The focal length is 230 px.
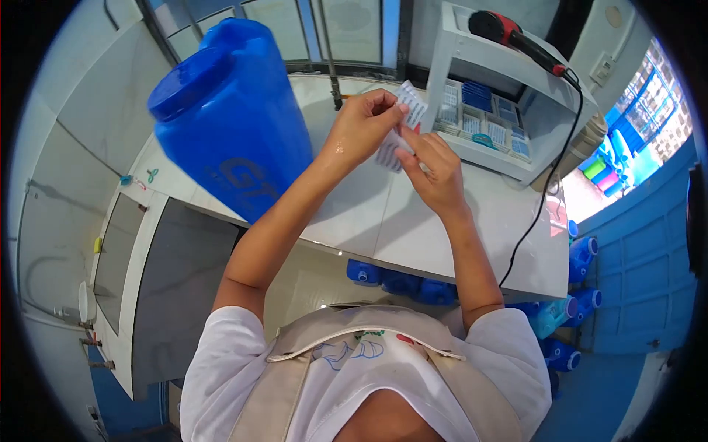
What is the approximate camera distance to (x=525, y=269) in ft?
1.520

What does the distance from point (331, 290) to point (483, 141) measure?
1775 millimetres

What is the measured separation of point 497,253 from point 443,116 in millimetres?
381

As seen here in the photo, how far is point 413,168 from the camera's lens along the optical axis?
248mm

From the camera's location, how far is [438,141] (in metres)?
0.250

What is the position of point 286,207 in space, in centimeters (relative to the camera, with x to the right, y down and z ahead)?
(-8.1, -1.5, 24.1)

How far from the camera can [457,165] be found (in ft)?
0.792

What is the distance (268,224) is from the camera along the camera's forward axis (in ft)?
0.819

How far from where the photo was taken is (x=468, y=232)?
0.955 feet

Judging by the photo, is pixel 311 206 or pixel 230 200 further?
pixel 230 200

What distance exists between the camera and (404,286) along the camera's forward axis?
99.0 cm

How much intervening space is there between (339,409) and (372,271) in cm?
84.5

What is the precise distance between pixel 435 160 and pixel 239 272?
27.5 cm

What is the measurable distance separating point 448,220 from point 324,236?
1.059ft

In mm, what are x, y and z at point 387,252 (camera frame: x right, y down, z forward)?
(63, 72, 511)

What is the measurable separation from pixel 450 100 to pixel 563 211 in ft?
1.710

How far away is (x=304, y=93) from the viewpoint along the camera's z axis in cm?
68.9

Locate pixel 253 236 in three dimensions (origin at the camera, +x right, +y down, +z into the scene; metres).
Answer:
(-0.129, 0.019, 0.257)

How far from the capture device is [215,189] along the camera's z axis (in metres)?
0.301
